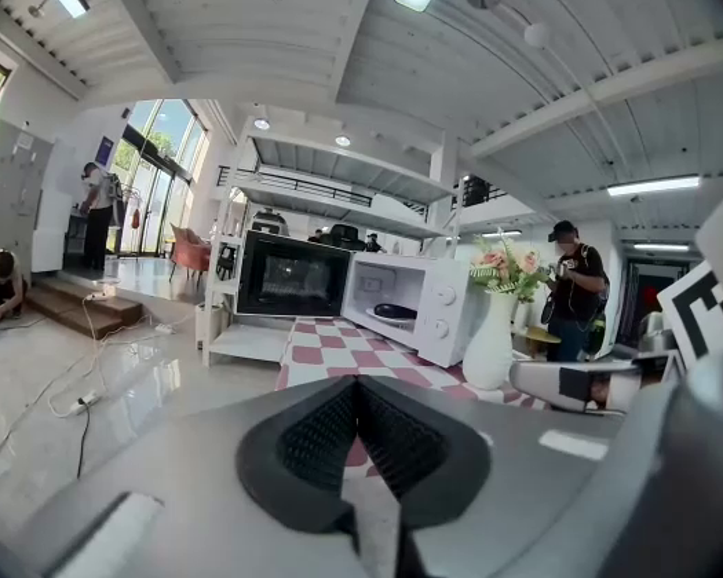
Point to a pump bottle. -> no pump bottle in view
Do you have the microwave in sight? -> yes
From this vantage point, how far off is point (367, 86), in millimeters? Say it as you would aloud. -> one thousand six hundred forty millimetres
